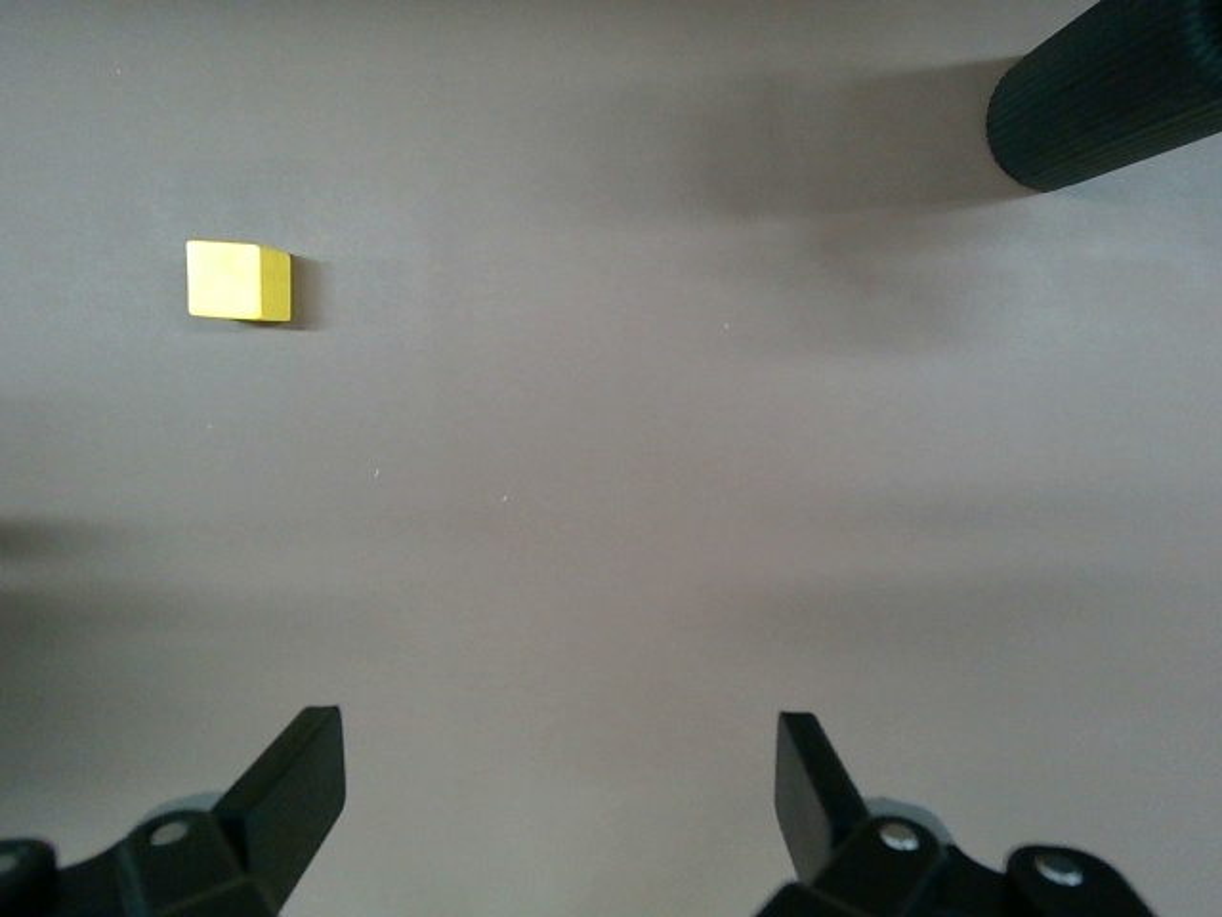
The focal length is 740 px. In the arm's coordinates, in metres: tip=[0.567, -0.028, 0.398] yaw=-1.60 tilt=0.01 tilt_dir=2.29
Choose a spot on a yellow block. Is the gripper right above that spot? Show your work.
Yellow block: at (235, 277)
Spot straight below the gripper: (600, 477)
Offset right in the image ≈ -0.238 m
Offset up in the image ≈ 0.143 m
Image right, in the arm's axes = (cos(yaw), sin(yaw)) = (cos(-1.60), sin(-1.60)) = (-0.029, -1.000)
Image up, in the arm's axes = (-sin(yaw), cos(yaw)) = (1.000, -0.029)
Move = offset right * image right + offset up * image up = -0.238 * (-0.029, -1.000) + 0.143 * (1.000, -0.029) = (0.150, 0.234) m
New position = tip + move = (0.567, -0.028) + (0.150, 0.234) = (0.717, 0.206) m
Distance to move = sqrt(0.150^2 + 0.234^2) = 0.278 m
Lined up (within 0.02 m)? 0.278 >= 0.02, so no
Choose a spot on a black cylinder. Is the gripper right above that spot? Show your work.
Black cylinder: at (1121, 86)
Spot straight below the gripper: (600, 477)
Offset right in the image ≈ 0.266 m
Offset up in the image ≈ 0.218 m
Image right, in the arm's axes = (cos(yaw), sin(yaw)) = (cos(-1.60), sin(-1.60)) = (-0.029, -1.000)
Image up, in the arm's axes = (-sin(yaw), cos(yaw)) = (1.000, -0.029)
Move = offset right * image right + offset up * image up = 0.266 * (-0.029, -1.000) + 0.218 * (1.000, -0.029) = (0.210, -0.272) m
New position = tip + move = (0.567, -0.028) + (0.210, -0.272) = (0.777, -0.300) m
Distance to move = sqrt(0.210^2 + (-0.272)^2) = 0.344 m
Lined up (within 0.02 m)? 0.344 >= 0.02, so no
